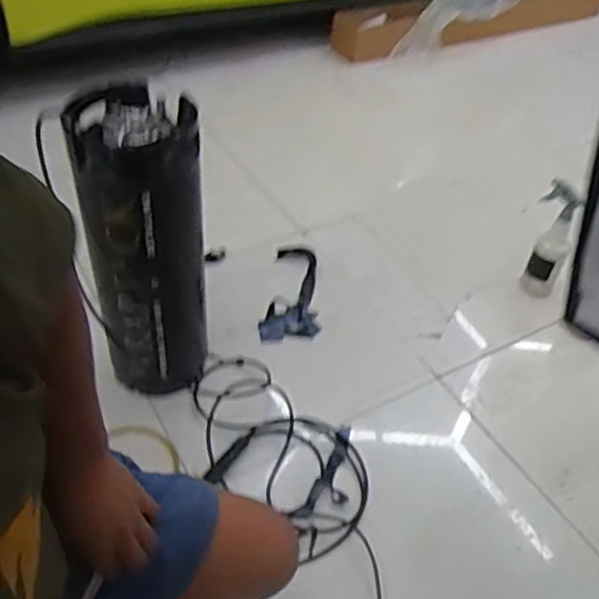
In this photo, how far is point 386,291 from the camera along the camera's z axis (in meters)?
1.666

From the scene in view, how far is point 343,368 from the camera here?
149.1 cm

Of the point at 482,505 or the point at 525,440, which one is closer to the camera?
the point at 482,505

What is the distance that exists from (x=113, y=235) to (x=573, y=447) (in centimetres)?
104.3

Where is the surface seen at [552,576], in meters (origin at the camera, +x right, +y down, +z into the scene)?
(0.461, 0.505, 1.155)

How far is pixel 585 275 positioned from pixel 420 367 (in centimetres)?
116.4

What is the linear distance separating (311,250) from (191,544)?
1.136 m

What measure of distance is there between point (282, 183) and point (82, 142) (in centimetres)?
115.6

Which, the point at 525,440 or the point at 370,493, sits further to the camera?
the point at 525,440

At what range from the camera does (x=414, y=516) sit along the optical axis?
1219 mm

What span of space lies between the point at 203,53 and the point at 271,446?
1.963 meters

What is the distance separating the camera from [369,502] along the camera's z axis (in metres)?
1.229

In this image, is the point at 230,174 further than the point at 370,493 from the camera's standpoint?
Yes

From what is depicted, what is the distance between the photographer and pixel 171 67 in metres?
2.677

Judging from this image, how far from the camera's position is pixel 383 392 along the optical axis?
1438 mm

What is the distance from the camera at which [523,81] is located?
2.274 m

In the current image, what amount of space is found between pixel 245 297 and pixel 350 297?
27.2 centimetres

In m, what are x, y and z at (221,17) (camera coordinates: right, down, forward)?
(-0.328, -1.179, 2.655)

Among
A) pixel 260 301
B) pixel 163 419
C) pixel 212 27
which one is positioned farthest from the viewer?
pixel 212 27

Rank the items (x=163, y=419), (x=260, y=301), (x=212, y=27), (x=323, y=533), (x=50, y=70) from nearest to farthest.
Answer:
1. (x=323, y=533)
2. (x=163, y=419)
3. (x=260, y=301)
4. (x=50, y=70)
5. (x=212, y=27)

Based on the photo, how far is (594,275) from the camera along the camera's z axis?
33.6 centimetres

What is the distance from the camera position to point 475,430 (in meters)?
1.391

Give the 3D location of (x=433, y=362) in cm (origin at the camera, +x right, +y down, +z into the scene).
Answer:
(31.7, 14.8, 149.6)
